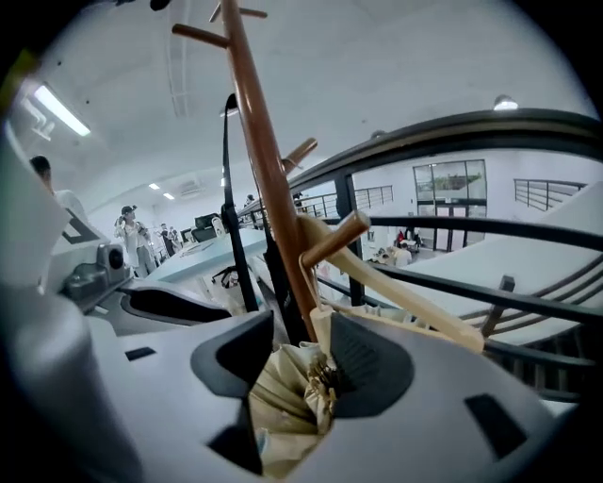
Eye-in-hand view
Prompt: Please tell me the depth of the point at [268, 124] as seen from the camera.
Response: 4.5 inches

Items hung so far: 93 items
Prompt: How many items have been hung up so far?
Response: So far, 93 items have been hung up.

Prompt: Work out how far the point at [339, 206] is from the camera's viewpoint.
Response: 20.1 inches

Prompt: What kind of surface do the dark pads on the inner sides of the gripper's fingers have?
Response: The dark pads have a ridged, ribbed-looking surface.

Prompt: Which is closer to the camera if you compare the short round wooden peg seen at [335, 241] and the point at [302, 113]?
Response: the short round wooden peg seen at [335, 241]

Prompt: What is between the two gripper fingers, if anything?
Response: A crumpled, folded tan item

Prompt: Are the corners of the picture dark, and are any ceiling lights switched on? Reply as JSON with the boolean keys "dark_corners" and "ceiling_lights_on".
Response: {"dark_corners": true, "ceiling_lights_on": true}

